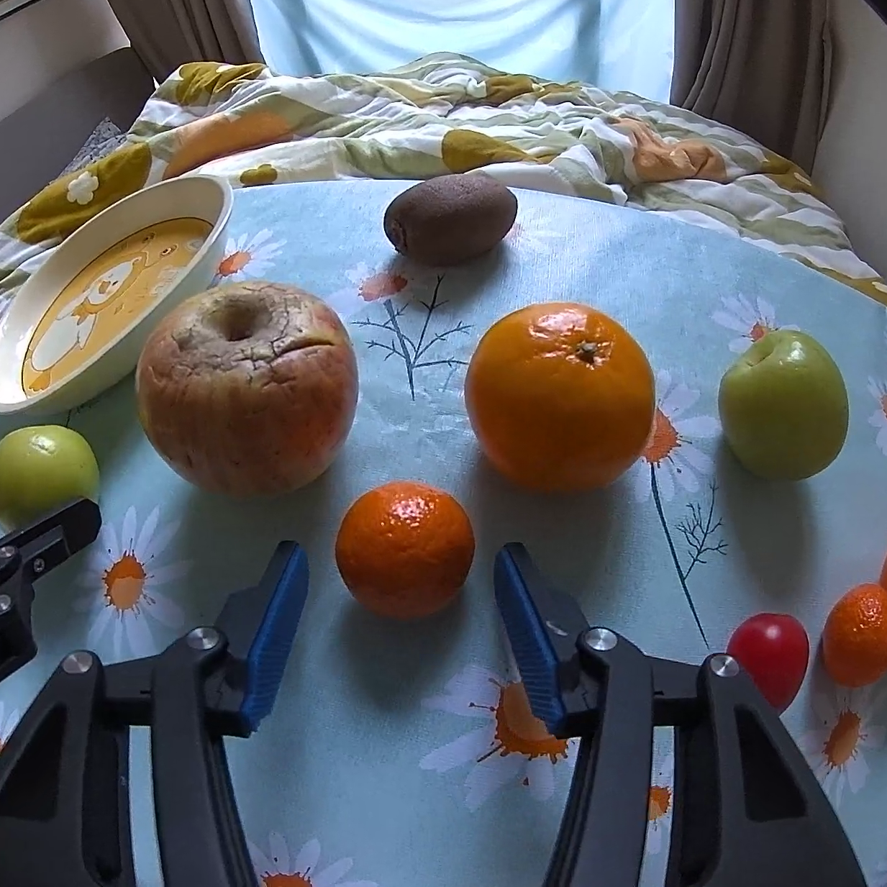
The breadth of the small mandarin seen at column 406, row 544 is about 0.04 meters.
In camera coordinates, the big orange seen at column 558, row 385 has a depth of 0.11 meters.
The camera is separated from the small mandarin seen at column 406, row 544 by 0.11 meters.
